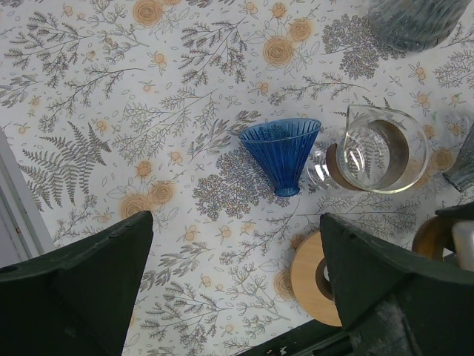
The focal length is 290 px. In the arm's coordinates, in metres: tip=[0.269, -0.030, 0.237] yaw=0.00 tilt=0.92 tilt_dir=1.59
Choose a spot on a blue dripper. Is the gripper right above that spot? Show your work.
Blue dripper: pixel (281, 152)
Going straight down, the gripper lands at: (240, 204)
Gap right in the image ~ 0.045 m
Gap up in the image ~ 0.058 m
Image right, in the arm's axes = (cos(yaw), sin(yaw)) = (cos(0.00), sin(0.00)) = (1.000, 0.000)
Image up, in the arm's axes = (-sin(yaw), cos(yaw)) = (0.000, 1.000)
Move = gap right * image right + gap up * image up = 0.045 * (1.000, 0.000) + 0.058 * (0.000, 1.000) = (0.045, 0.058) m
New position = tip + move = (0.269, -0.030) + (0.045, 0.058) = (0.314, 0.028) m
Length of the move = sqrt(0.045**2 + 0.058**2) = 0.073 m
Lined up (within 0.02 m)? 0.073 >= 0.02, so no
